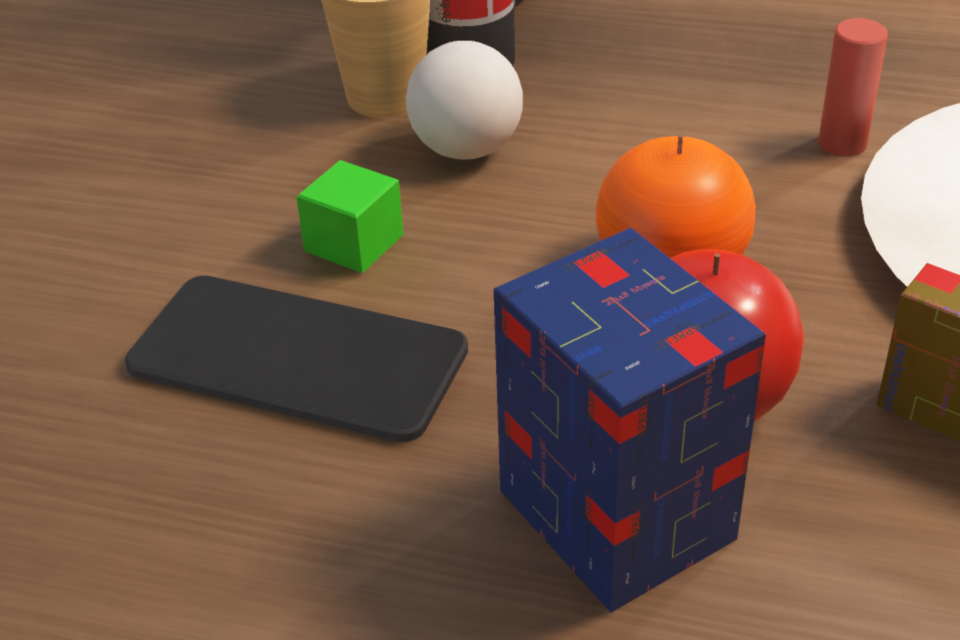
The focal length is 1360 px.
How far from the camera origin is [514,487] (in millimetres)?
576

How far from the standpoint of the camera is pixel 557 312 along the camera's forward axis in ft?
1.653

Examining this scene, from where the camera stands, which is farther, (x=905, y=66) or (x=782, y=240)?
(x=905, y=66)

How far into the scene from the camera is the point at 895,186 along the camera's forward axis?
73.1 centimetres

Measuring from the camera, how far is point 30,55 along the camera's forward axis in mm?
897

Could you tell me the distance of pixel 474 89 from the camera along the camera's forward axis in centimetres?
74.1

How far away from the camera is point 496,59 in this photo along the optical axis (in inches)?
29.68

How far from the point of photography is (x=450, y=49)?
2.471ft

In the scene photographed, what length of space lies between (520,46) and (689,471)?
0.442 meters

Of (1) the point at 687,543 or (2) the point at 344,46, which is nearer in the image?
(1) the point at 687,543

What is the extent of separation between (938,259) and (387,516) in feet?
1.026

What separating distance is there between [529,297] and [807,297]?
227 mm

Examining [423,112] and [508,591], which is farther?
[423,112]

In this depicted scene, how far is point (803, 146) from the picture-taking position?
0.787m

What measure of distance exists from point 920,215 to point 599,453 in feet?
1.014

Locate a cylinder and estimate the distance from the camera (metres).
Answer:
(852, 86), 0.747 metres

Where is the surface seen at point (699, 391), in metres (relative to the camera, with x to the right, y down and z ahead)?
(0.079, 0.026, 0.488)

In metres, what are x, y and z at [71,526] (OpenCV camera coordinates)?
(-0.176, 0.089, 0.585)

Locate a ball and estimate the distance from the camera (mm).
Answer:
(464,100), 741 mm
